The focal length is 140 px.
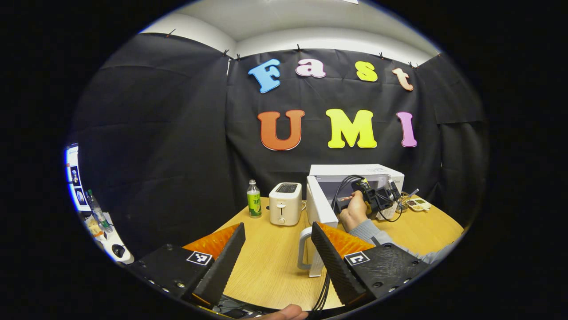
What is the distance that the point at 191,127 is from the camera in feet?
2.314

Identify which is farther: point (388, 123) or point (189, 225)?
point (388, 123)

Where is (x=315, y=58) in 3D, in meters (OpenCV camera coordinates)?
(0.267, -0.934, 0.822)

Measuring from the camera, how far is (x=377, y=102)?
0.774 meters

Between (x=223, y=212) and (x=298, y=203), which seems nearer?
(x=298, y=203)

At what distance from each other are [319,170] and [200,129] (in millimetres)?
747

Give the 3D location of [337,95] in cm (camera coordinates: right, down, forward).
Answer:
(38.4, -52.7, 83.3)

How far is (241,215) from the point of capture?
0.635m

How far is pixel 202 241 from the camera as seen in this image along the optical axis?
3.52 inches

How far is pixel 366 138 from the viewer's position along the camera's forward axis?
815 millimetres

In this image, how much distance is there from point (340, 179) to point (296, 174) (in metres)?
0.417

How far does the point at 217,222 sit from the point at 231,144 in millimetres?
647

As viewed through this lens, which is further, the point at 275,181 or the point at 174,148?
the point at 275,181

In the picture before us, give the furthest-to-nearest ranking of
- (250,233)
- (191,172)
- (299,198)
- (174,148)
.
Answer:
(191,172) → (174,148) → (299,198) → (250,233)

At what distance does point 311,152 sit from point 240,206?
0.692m

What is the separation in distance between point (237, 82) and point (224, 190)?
0.938 metres

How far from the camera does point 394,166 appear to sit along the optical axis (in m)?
0.776

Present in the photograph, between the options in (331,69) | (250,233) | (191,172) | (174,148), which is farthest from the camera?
(331,69)

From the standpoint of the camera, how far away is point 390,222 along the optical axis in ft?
1.453

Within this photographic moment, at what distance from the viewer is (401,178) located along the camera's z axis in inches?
16.54

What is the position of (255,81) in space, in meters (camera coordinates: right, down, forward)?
(-0.203, -0.707, 0.913)

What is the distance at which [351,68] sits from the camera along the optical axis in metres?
0.777

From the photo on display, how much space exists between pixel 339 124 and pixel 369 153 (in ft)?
0.982
